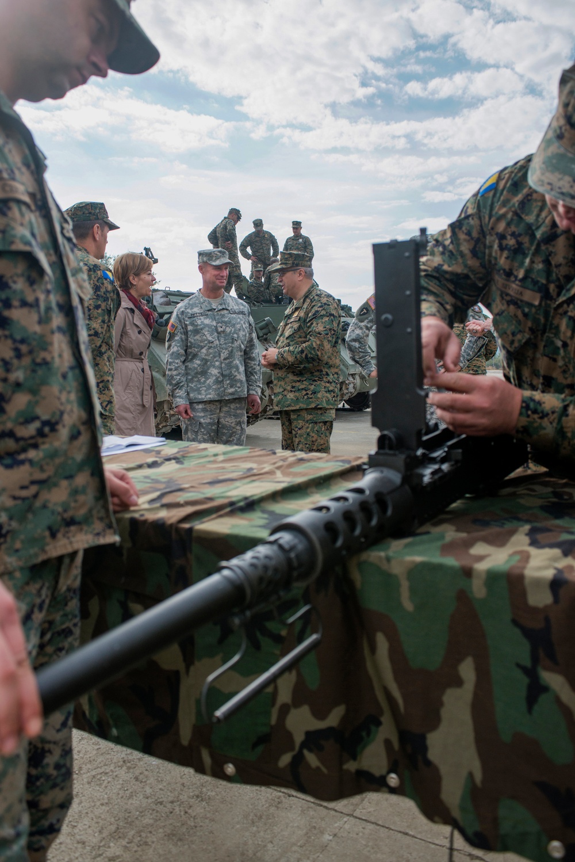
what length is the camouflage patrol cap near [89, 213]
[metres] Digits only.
0.27

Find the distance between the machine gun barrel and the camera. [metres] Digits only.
1.68

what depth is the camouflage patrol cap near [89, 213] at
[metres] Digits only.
4.67

